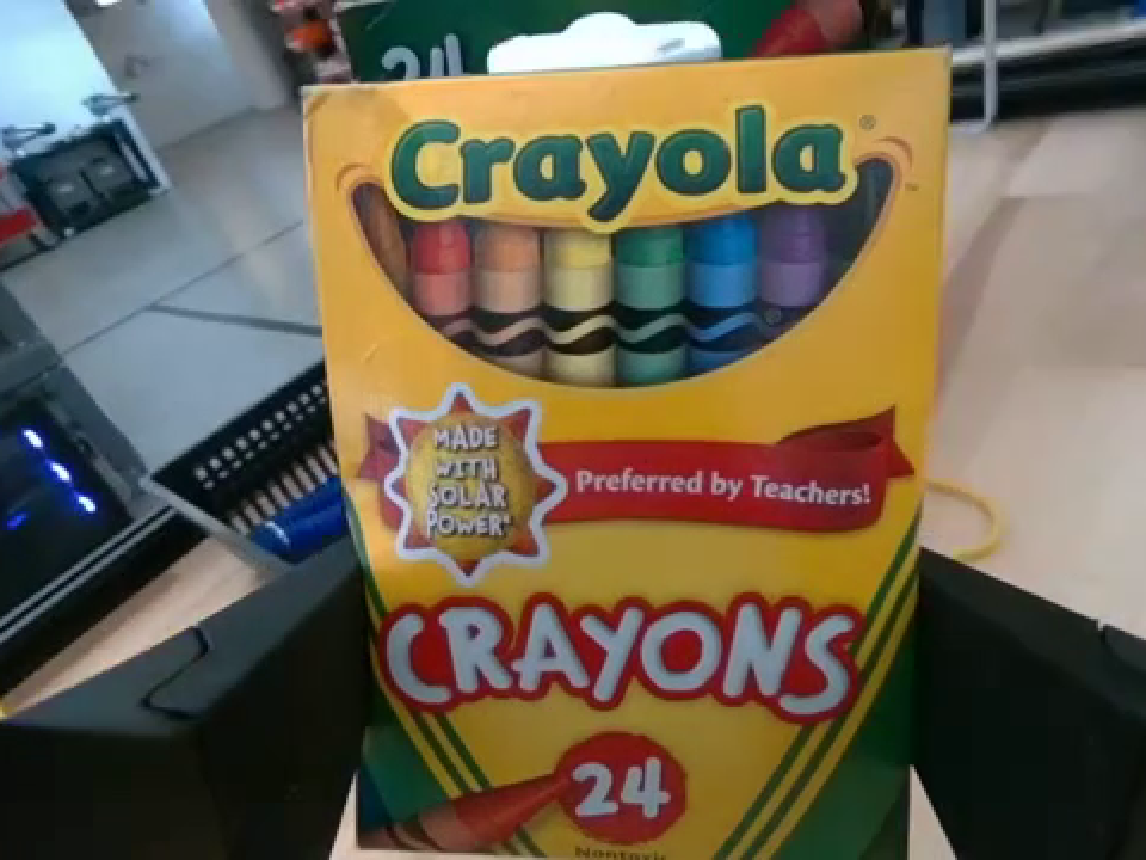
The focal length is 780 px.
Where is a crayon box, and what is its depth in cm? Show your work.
Location: (629, 247)
Edge pixels: (345, 485), (921, 453)
Size in the image = √((921 − 345)² + (485 − 453)²) = 577 px
True size ≈ 6.0 cm
Depth = focal length × true size / size in the image = 780 × 6.0 / 577 = 8.1 cm
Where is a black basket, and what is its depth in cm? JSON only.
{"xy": [261, 462], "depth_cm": 34.2}
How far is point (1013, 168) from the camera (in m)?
0.419
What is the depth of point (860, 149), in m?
0.072
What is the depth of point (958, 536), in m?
0.225
